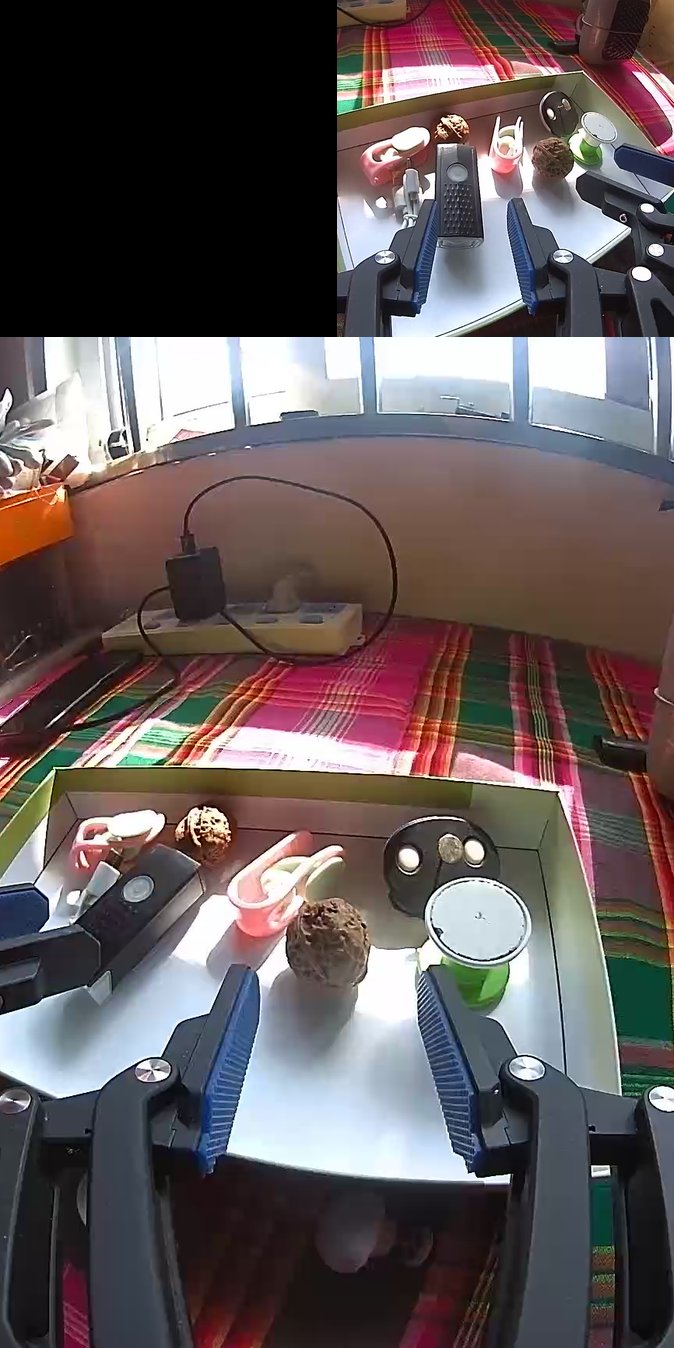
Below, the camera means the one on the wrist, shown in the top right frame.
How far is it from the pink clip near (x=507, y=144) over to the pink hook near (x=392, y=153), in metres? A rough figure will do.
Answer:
0.08
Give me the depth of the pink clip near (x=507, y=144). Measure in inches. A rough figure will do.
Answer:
8
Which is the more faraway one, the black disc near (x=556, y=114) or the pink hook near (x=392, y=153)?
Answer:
black disc
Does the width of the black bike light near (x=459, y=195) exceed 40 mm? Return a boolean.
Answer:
False
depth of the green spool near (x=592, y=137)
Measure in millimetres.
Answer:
190
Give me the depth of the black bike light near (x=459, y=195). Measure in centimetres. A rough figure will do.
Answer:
15
